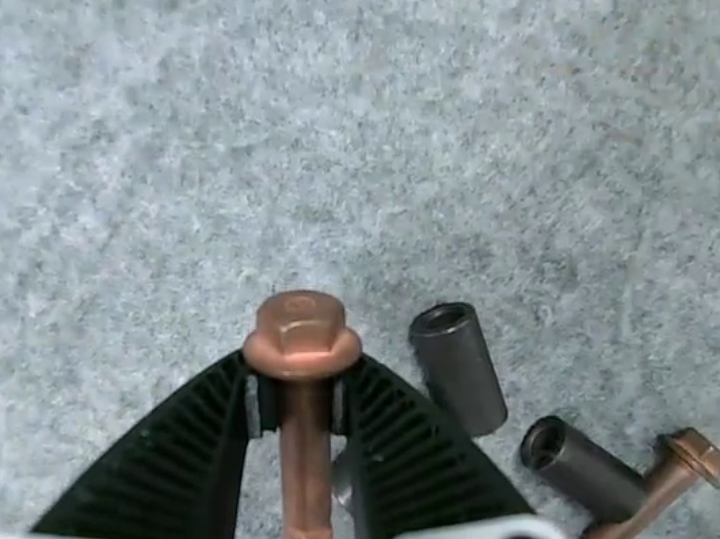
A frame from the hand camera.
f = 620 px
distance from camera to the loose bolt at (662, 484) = 189 mm
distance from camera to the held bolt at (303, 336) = 118 mm
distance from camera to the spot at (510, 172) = 174 mm
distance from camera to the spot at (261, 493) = 182 mm
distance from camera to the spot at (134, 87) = 152 mm
